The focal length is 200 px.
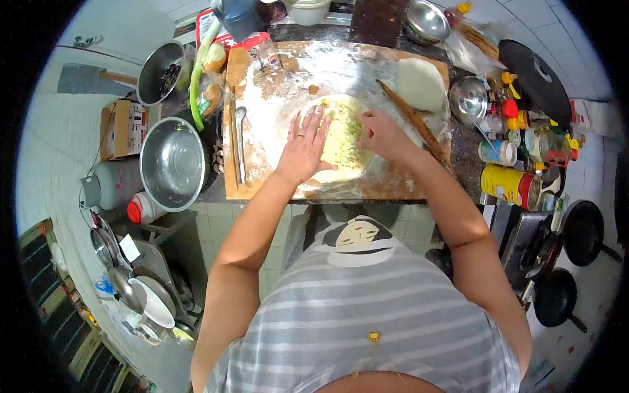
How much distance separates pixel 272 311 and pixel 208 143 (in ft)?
1.42

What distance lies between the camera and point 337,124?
392mm

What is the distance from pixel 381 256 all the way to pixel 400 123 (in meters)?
0.36

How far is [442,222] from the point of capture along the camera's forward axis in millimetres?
295

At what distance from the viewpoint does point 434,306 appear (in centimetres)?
15.7

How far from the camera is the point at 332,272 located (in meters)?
0.21

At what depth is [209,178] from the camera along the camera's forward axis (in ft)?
1.53

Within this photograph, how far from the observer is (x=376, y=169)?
460 mm

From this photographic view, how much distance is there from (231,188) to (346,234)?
30.7 cm

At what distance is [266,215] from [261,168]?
0.523 ft

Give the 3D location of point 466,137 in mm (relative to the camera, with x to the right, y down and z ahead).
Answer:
(435, -182, 484)

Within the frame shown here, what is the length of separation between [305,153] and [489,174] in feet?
1.87

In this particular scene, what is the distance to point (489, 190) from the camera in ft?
1.61

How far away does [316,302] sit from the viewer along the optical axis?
0.18 metres

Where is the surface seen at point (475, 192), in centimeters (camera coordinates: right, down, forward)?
(49.2, -1.7, 51.9)

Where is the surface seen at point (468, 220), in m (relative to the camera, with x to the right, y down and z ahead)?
(0.225, 0.036, 0.253)

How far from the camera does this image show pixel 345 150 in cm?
41.1
